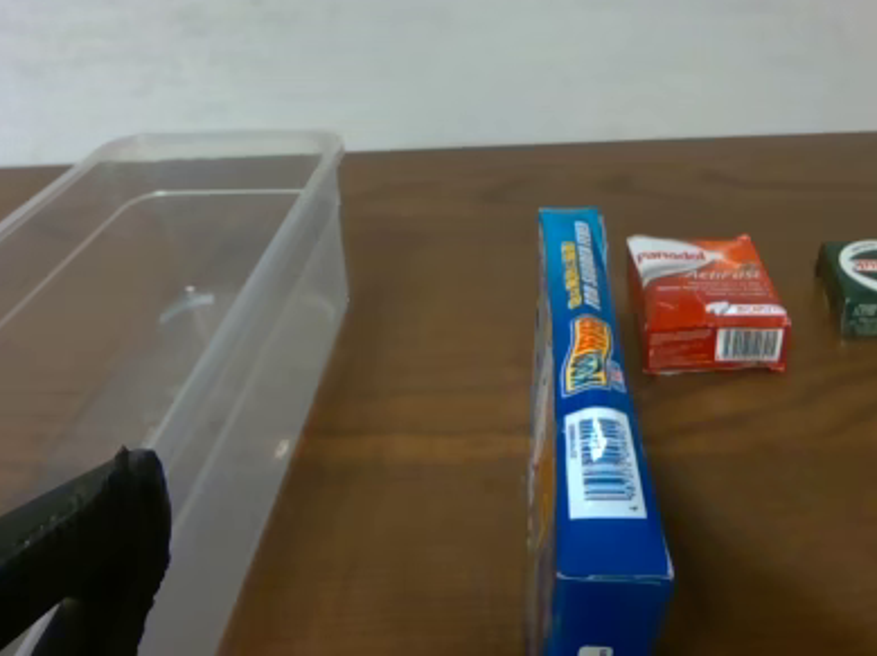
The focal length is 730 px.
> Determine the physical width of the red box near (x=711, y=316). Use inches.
2.7
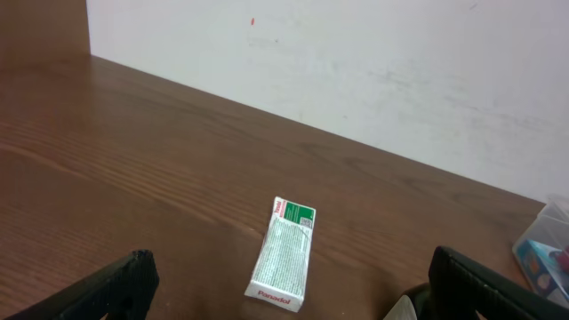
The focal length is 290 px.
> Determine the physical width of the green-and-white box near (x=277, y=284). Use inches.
1.8
